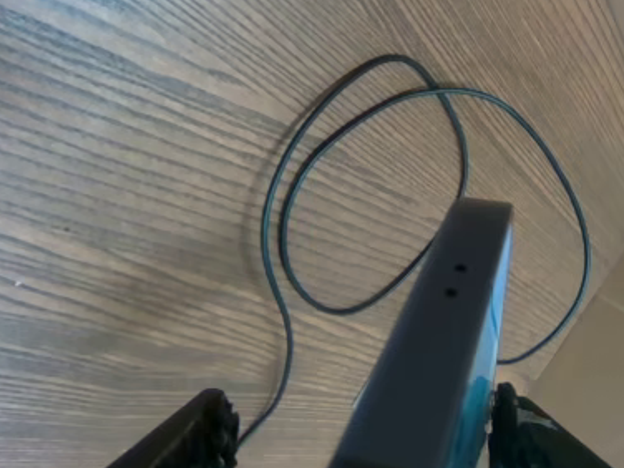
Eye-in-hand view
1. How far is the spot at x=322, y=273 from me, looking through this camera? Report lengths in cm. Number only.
42.8
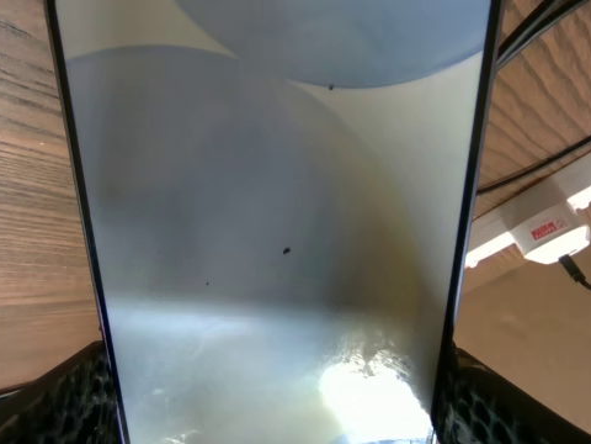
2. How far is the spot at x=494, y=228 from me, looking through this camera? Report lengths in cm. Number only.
36.0
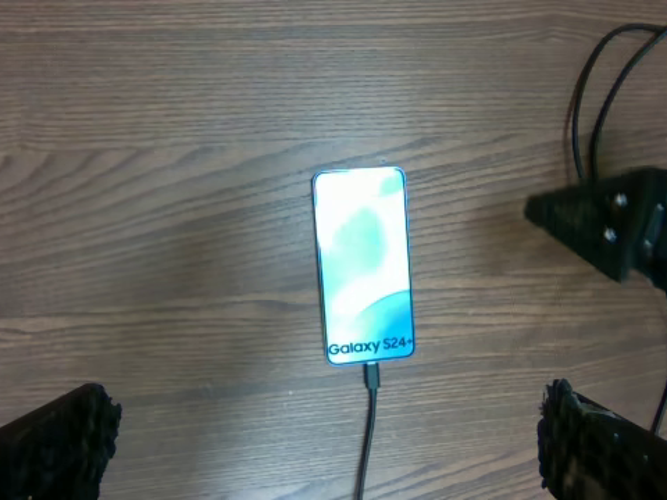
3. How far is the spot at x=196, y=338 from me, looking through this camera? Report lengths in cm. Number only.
36.1
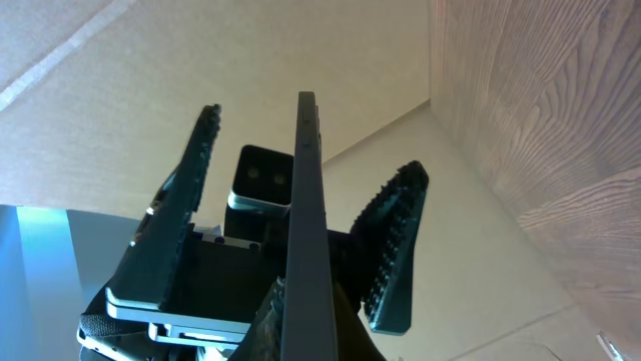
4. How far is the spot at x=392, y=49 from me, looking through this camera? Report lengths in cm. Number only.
63.2
